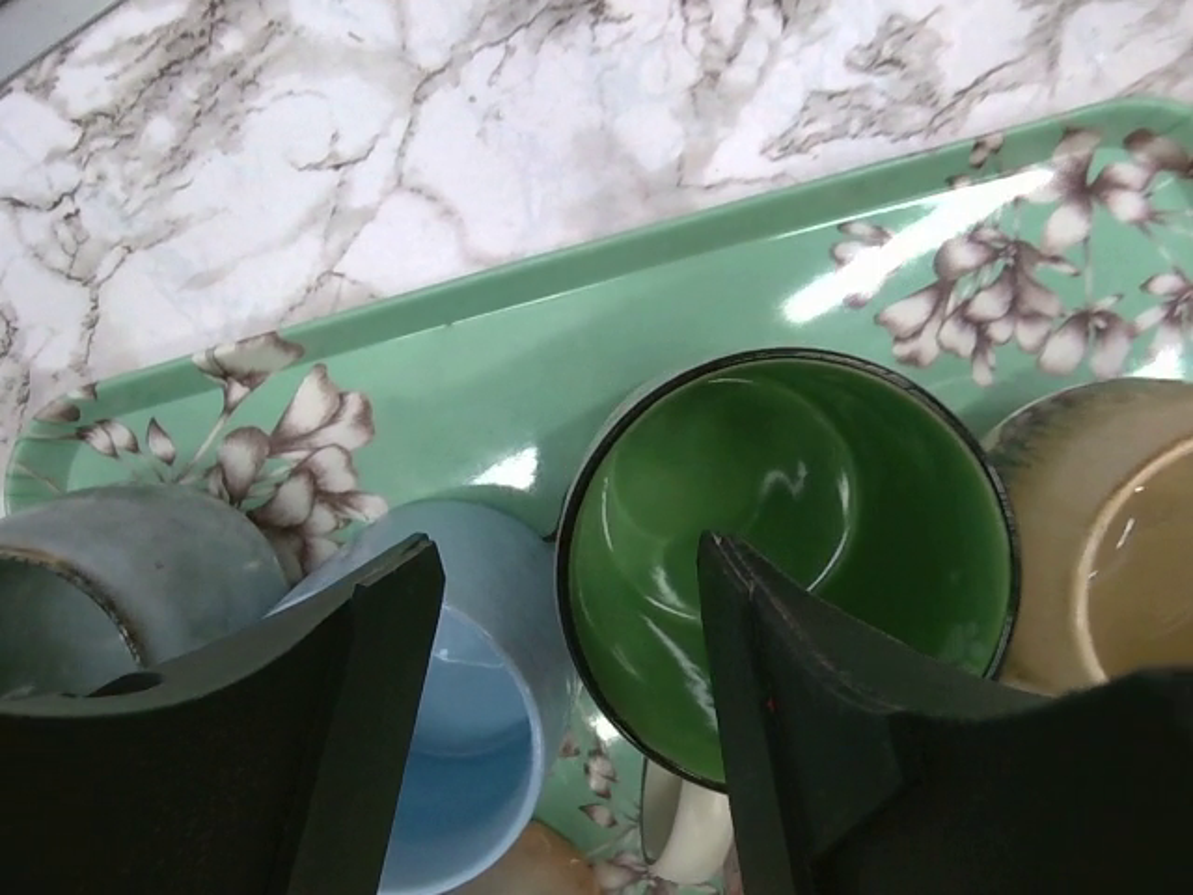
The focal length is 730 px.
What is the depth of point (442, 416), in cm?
26.8
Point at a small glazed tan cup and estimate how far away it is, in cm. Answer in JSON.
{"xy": [1087, 448], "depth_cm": 18.9}
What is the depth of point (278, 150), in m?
0.26
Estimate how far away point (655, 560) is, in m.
0.26
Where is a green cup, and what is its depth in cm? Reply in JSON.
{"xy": [813, 455], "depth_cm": 24.5}
